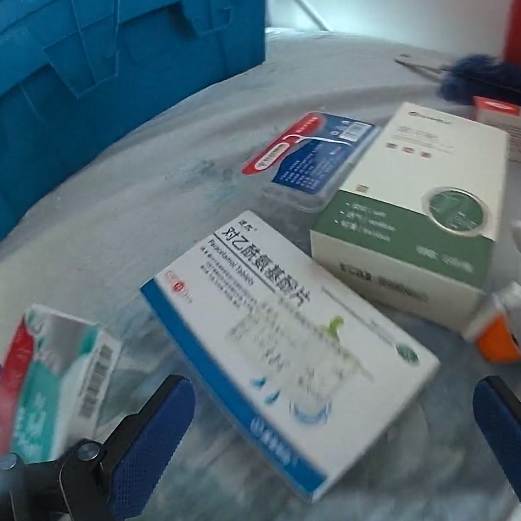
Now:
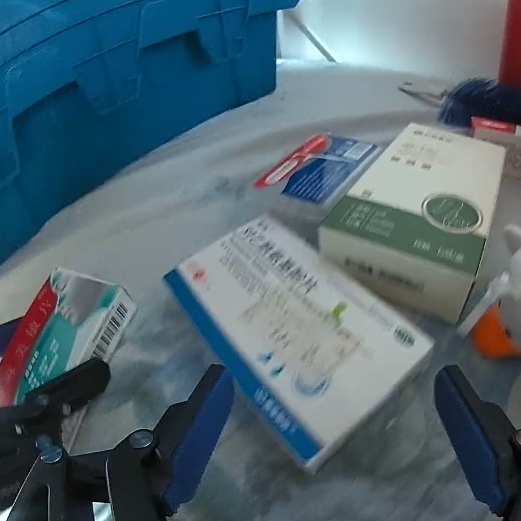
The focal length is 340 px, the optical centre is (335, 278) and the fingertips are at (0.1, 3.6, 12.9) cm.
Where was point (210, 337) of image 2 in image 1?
[196, 361]
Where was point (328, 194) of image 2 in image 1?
[323, 182]
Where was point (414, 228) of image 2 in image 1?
[416, 231]
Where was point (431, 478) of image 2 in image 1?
[432, 489]
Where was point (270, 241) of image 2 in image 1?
[255, 243]
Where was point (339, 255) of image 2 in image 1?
[334, 259]
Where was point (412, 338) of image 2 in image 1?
[416, 353]
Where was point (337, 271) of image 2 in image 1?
[330, 280]
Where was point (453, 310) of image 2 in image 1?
[456, 317]
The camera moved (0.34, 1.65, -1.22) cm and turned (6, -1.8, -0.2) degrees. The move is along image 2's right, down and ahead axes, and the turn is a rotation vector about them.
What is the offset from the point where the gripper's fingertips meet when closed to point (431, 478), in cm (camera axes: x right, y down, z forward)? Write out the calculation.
Same point in image 1: (432, 489)
Lens distortion: too large to triangulate
Estimated depth: about 11.0 cm
Right of the camera: about 3.7 cm
Down from the camera: about 7.7 cm
From the fingertips = (right, down, depth) - fingertips = (3.7, 7.7, 11.0) - (0.1, 3.6, 12.9) = (3.6, 4.1, -1.9) cm
Would the fingertips close on that exact spot? no
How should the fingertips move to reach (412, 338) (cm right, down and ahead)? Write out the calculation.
Same point in image 1: (416, 353)
Lens distortion: small
Without the rotation = (416, 353) rotated by (-6, 1.8, 0.2) degrees = (430, 392)
Parallax in y = 392 - 338 = 54 px
Pixels from centre = 392 - 278 = 114 px
Depth = (focal length * move down - pixels from centre * move ahead) / parallax = (340 * 1.65 - 114 * (-1.22)) / 54 = (561 - (-139.08)) / 54 = 700.08 / 54 = 13.0 cm
Right of the camera = (x - centre x) * depth / focal length = (412 - 335) * 13.0 / 340 = 2.9 cm
Down from the camera = (y - centre y) * depth / focal length = (338 - 278) * 13.0 / 340 = 2.3 cm
From the fingertips = (right, down, depth) - fingertips = (2.9, 2.3, 13.0) - (0.1, 3.6, 12.9) = (2.8, -1.3, 0.1) cm
Would the fingertips close on that exact spot? maybe
